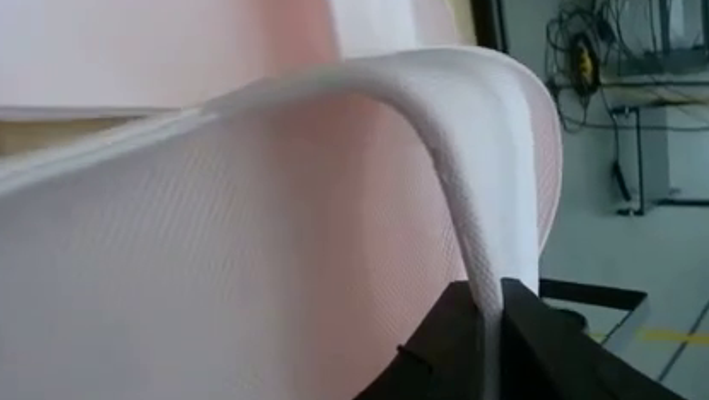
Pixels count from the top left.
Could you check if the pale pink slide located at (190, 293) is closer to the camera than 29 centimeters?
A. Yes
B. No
A
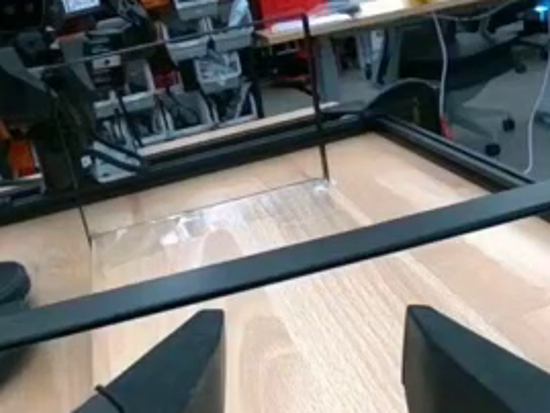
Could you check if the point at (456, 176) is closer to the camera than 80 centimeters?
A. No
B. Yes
B
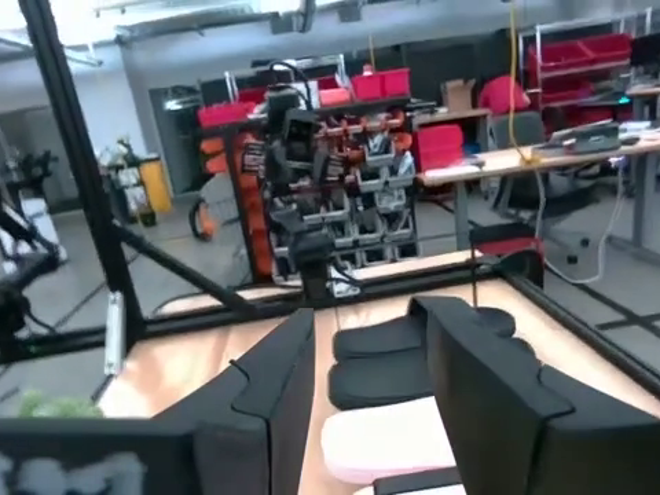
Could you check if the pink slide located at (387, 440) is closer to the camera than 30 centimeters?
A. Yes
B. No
B
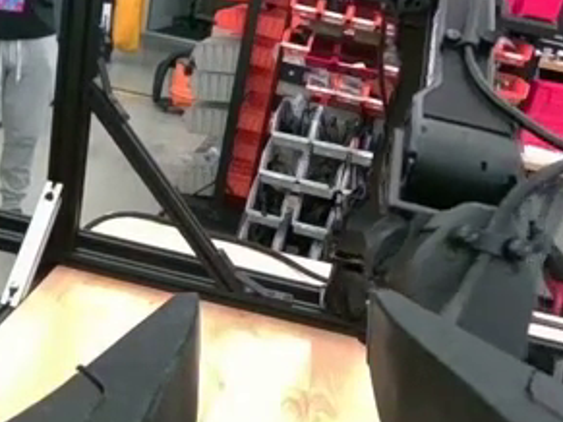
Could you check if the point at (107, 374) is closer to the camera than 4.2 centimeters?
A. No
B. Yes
A
